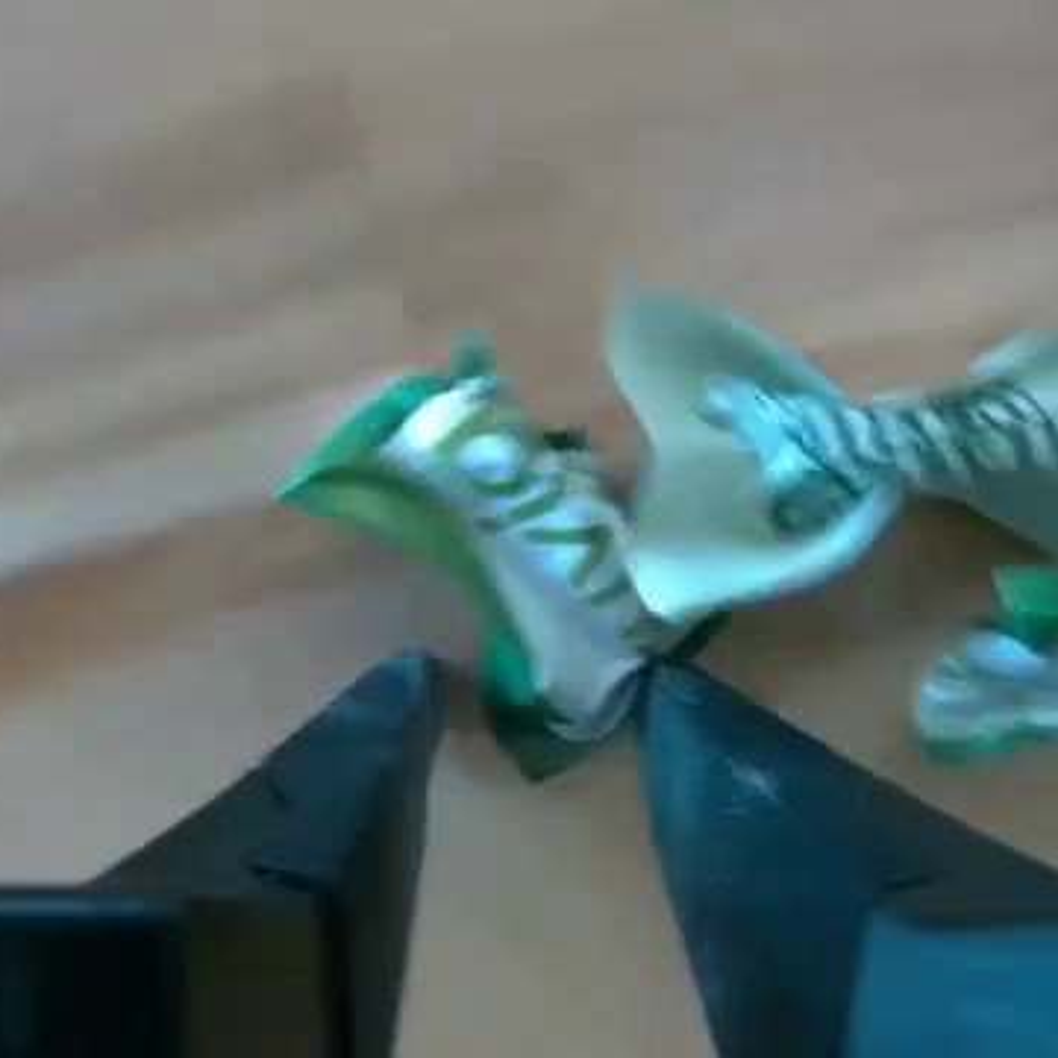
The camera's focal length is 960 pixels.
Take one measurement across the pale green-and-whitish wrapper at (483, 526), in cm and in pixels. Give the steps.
Physical span ~ 4.1 cm
Endpoints: (374, 403), (636, 700)
Span in pixels = sqrt((636 - 374)**2 + (700 - 403)**2) = 396 px
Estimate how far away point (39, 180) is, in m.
0.091
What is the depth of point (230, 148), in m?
0.090
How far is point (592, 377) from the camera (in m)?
0.094
